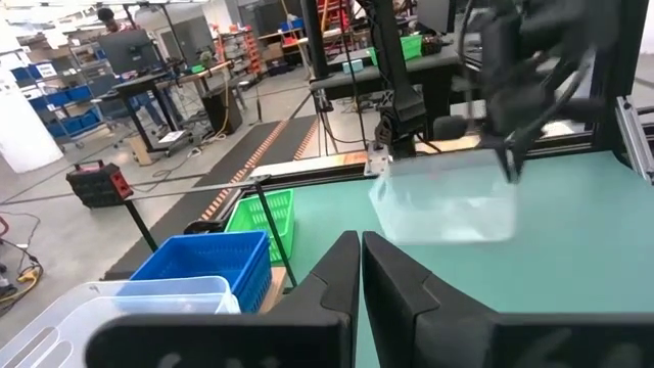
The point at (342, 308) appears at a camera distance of 59mm.
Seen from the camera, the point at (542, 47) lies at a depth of 344mm.
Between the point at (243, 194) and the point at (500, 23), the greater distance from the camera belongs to the point at (243, 194).
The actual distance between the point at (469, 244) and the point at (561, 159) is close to 295mm.
